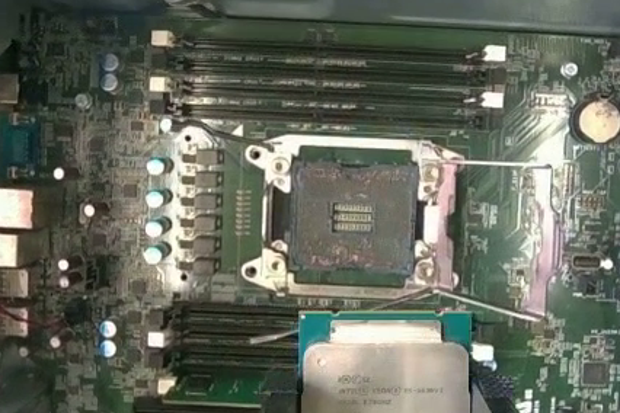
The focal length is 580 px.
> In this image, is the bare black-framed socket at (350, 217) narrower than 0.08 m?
yes
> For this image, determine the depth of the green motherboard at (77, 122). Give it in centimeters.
about 27.3 cm
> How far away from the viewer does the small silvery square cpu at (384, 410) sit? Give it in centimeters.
about 14.3 cm
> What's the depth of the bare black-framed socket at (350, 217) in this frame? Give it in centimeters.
about 27.3 cm
